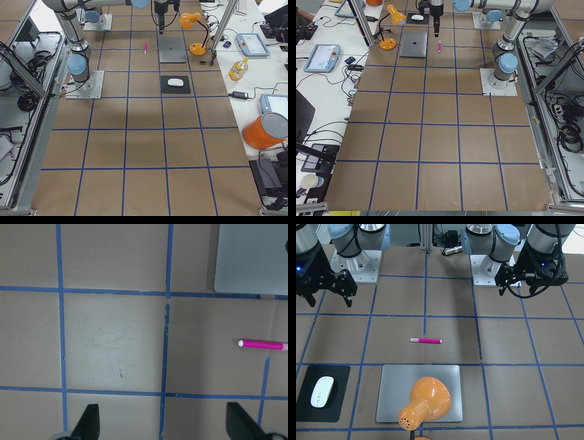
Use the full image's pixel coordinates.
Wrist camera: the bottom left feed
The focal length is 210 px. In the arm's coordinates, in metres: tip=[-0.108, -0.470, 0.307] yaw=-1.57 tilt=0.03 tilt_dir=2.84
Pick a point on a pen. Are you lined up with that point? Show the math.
Pen: at (263, 343)
Going straight down, the gripper lands at: (152, 337)
Gap right in the image ≈ 0.250 m
Gap up in the image ≈ -0.019 m
Image right, in the arm's axes = (cos(yaw), sin(yaw)) = (cos(-1.57), sin(-1.57)) = (0.001, -1.000)
Image up, in the arm's axes = (-sin(yaw), cos(yaw)) = (1.000, 0.001)
Move = gap right × image right + gap up × image up = 0.250 × (0.001, -1.000) + (-0.019) × (1.000, 0.001) = (-0.019, -0.250) m
Target = tip + move = (-0.108, -0.470) + (-0.019, -0.250) = (-0.127, -0.720) m
Length of the move = √((-0.019)² + (-0.250)²) = 0.251 m
Lined up (within 0.02 m)? 0.251 ≥ 0.02, so no
